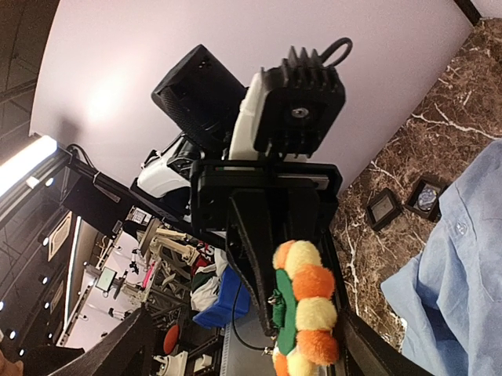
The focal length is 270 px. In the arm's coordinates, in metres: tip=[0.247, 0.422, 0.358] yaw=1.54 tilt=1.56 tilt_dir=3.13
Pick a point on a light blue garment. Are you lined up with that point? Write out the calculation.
Light blue garment: pixel (447, 291)
Going straight down, the gripper lands at: (290, 340)
Error right in the picture ≈ 0.033 m
Error up in the picture ≈ 0.087 m
Picture right, in the arm's axes = (cos(yaw), sin(yaw)) = (cos(1.54), sin(1.54)) = (0.031, 1.000)
Picture up, in the arm's axes = (-sin(yaw), cos(yaw)) = (-1.000, 0.031)
Move = error right × picture right + error up × picture up = 0.033 × (0.031, 1.000) + 0.087 × (-1.000, 0.031) = (-0.086, 0.036) m
New position = tip + move = (0.247, 0.422) + (-0.086, 0.036) = (0.161, 0.458) m
Length of the move = √((-0.086)² + 0.036²) = 0.093 m
Lined up (within 0.02 m)? 0.093 ≥ 0.02, so no
